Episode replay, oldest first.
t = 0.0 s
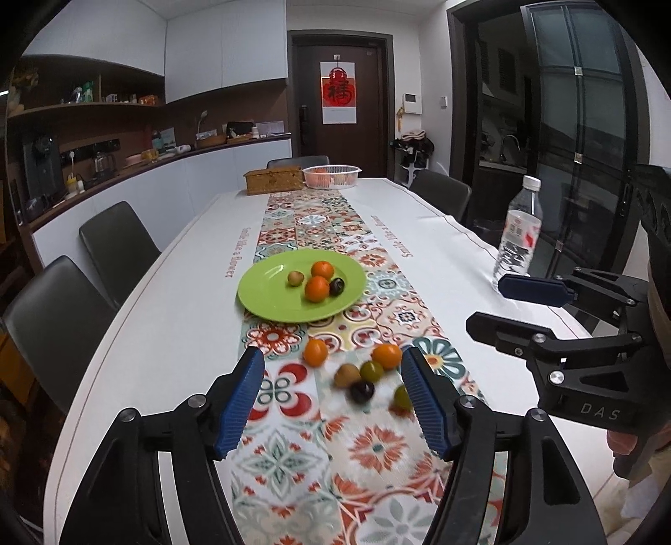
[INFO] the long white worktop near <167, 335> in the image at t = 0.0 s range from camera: 351 millimeters.
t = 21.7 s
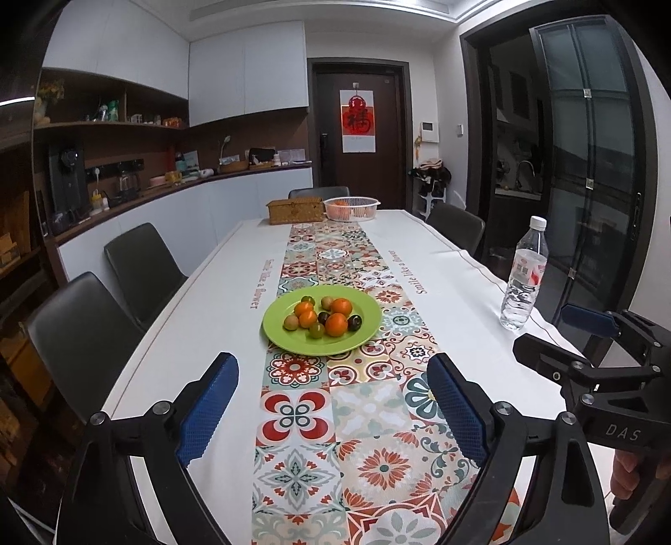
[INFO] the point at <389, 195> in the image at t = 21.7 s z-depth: 2520 millimeters.
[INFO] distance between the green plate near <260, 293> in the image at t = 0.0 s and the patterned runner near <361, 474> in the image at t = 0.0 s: 318 millimeters.
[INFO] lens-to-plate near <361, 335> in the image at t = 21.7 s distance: 421 millimeters.
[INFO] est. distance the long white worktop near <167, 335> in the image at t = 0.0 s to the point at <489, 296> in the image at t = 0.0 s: 558 millimeters.
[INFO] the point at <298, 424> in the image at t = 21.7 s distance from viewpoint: 292 millimeters.
